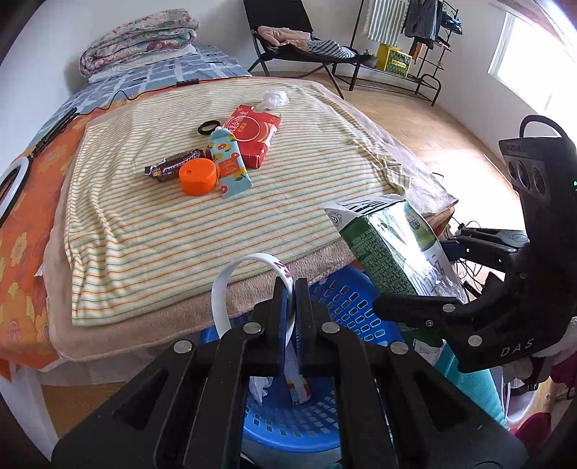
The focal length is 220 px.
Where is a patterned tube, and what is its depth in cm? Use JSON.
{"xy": [229, 162], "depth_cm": 24.8}
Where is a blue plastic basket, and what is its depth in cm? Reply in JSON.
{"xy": [346, 306], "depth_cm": 32.2}
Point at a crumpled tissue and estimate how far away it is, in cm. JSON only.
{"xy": [276, 99], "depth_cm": 37.3}
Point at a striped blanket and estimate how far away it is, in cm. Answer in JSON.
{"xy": [162, 223], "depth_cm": 20.9}
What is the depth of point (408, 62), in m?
1.463
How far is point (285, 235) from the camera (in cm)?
22.8
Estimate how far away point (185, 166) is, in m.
0.231
